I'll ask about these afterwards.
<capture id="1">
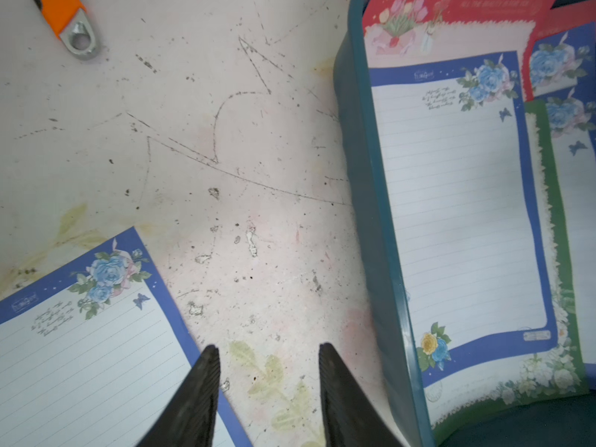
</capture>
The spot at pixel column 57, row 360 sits 6.5 inches from the camera.
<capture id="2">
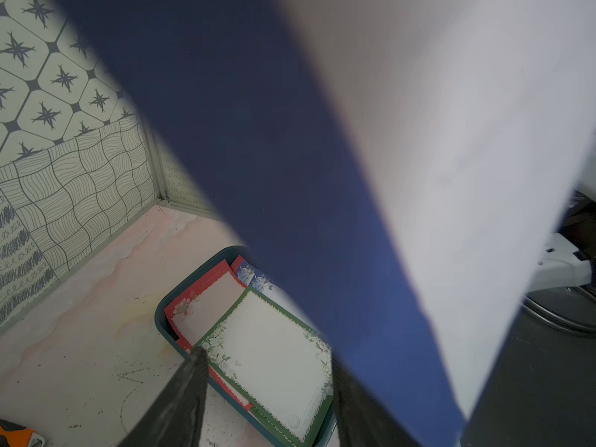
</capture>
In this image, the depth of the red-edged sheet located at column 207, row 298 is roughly 20.9 inches.
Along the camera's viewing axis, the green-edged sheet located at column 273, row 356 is 18.5 inches out.
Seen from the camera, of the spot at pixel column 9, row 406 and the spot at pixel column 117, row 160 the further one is the spot at pixel column 117, row 160.
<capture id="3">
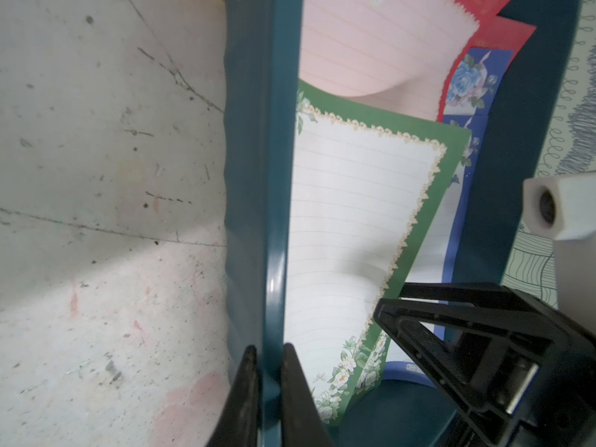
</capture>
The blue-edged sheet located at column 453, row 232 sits 9.7 inches from the camera.
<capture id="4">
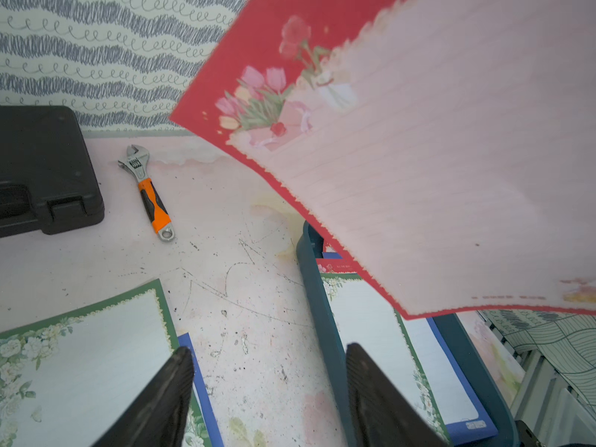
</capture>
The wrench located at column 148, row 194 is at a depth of 15.0 inches.
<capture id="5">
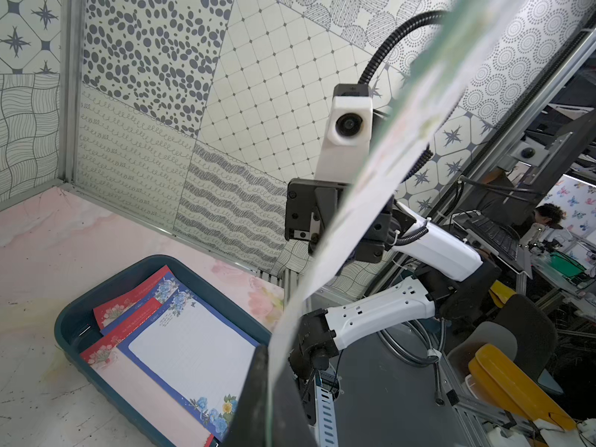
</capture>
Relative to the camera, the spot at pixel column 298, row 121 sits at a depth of 24.7 inches.
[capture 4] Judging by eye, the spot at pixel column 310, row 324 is 15.7 inches from the camera.
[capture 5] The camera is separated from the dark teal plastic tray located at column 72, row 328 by 14.9 inches.
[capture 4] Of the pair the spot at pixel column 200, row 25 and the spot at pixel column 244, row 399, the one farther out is the spot at pixel column 200, row 25.
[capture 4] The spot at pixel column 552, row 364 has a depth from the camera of 23.8 inches.
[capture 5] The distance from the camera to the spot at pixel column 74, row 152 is 25.5 inches.
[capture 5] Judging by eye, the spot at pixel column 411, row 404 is 26.2 inches from the camera.
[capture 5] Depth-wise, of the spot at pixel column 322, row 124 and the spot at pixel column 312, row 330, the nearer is the spot at pixel column 312, row 330.
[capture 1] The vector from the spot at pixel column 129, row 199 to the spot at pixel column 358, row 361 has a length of 8.9 inches.
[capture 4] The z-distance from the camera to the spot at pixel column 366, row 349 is 16.1 inches.
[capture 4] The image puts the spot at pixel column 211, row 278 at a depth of 14.5 inches.
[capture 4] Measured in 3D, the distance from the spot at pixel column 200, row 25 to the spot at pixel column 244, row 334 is 18.8 inches.
